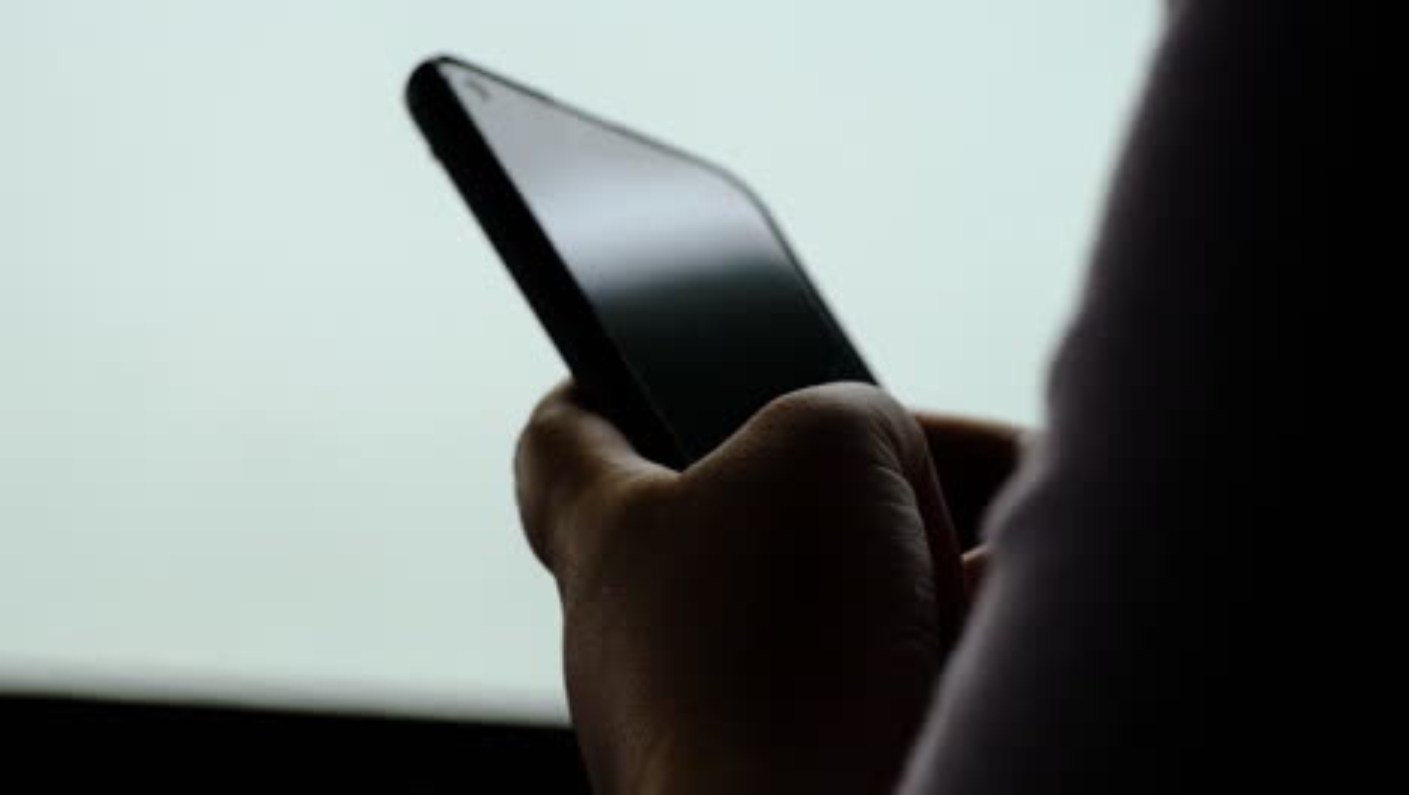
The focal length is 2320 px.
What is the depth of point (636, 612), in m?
0.375
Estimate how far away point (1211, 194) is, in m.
0.247
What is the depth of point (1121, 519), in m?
0.248
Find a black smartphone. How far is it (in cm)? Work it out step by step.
Pixel: (636, 263)
Edge pixels: (419, 70), (793, 389)
Apparent span = sqrt((793 - 419)^2 + (389 - 70)^2) = 492 px
Actual span: about 10.2 cm
Distance from the camera = focal length * actual span / apparent span = 2320 * 10.2 / 492 = 48.1 cm
